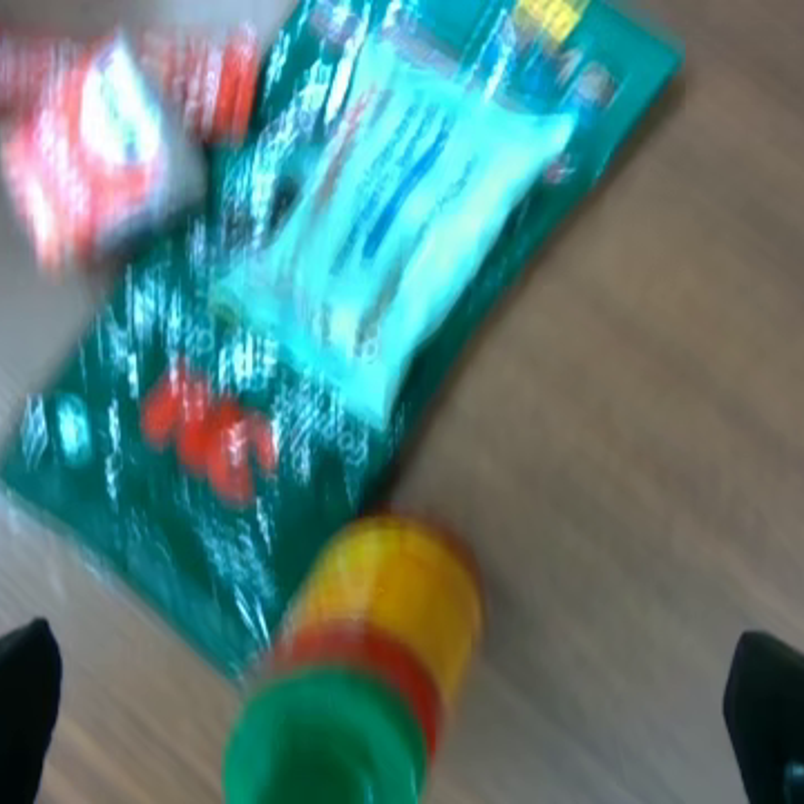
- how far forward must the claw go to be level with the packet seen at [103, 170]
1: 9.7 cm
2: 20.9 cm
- 2
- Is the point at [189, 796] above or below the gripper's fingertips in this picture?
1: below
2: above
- 1
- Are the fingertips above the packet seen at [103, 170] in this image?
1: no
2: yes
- 1
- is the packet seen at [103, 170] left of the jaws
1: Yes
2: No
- 1
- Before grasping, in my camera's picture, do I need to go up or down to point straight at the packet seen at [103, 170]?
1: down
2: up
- 2
